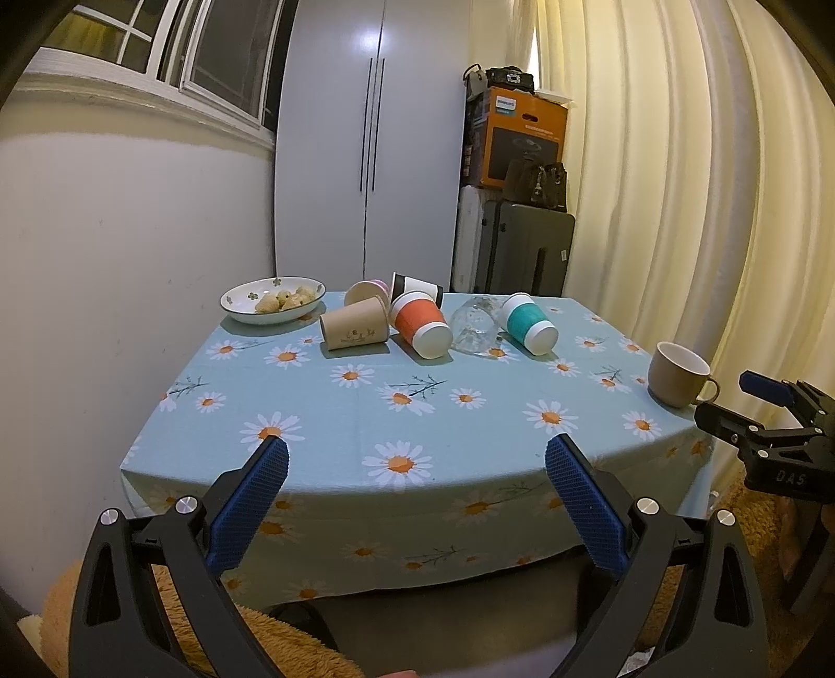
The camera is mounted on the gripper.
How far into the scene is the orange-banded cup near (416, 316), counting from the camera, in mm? 446mm
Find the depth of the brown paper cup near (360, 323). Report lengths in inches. 17.2in
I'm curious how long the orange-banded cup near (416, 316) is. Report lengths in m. 0.109m
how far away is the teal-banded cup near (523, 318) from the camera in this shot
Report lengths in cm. 48.3cm
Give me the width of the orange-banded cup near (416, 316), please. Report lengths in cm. 6.4cm
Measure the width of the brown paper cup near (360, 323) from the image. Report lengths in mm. 58mm
